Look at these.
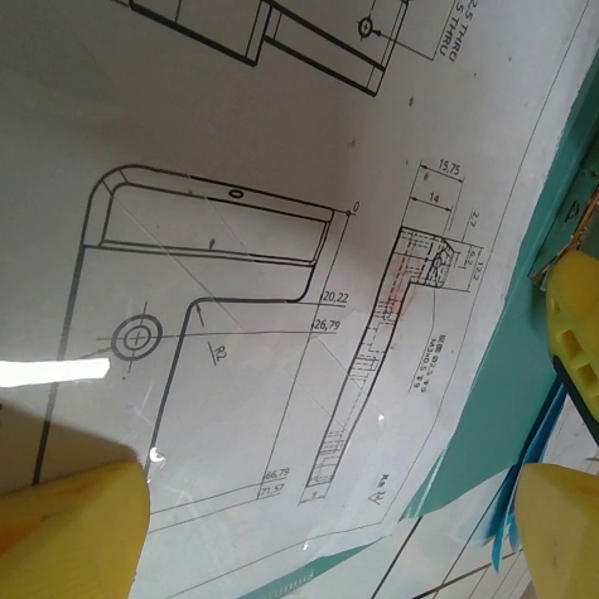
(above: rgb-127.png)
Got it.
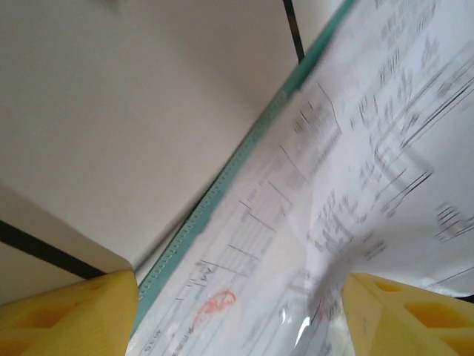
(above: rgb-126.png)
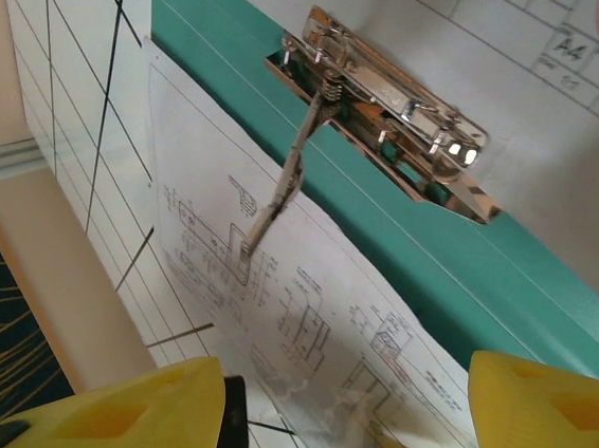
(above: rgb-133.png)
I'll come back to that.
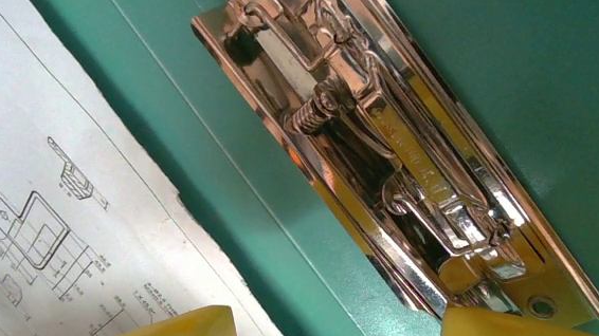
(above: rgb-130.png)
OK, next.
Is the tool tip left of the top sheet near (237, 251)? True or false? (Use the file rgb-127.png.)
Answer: False.
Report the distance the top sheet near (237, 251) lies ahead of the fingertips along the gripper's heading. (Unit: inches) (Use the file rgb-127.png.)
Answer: 0.5
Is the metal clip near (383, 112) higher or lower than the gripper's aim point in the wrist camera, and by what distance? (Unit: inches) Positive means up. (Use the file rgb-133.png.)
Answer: +1.7
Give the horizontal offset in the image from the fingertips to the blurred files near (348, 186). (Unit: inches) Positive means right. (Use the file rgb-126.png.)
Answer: +2.7
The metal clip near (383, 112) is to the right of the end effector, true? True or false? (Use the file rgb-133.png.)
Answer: True.
